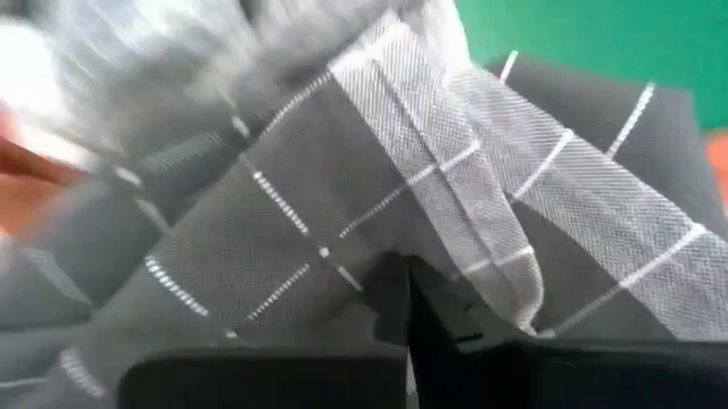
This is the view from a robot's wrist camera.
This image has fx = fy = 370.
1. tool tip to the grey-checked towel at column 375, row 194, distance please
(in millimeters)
28
